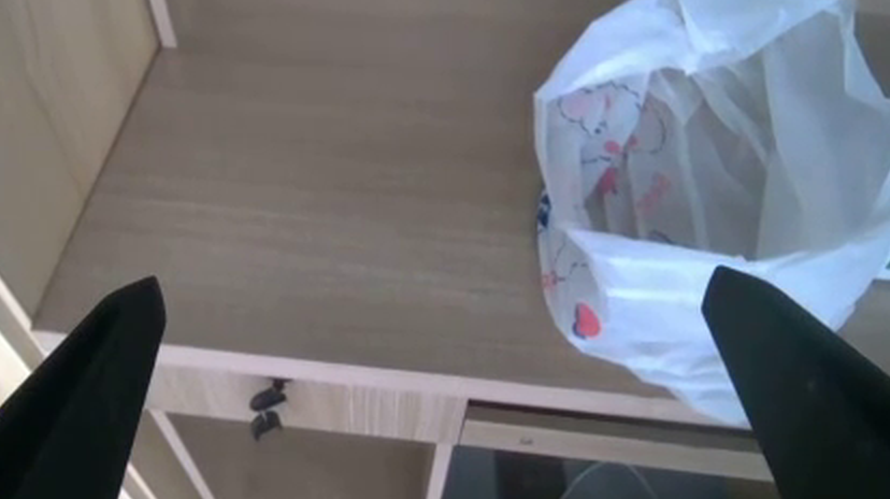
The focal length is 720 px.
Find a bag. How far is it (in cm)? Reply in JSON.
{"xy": [731, 164], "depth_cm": 58.4}
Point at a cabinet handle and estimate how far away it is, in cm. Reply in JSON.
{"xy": [267, 396], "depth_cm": 53.6}
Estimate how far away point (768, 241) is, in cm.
52.6
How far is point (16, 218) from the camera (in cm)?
48.0
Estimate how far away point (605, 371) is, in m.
0.49
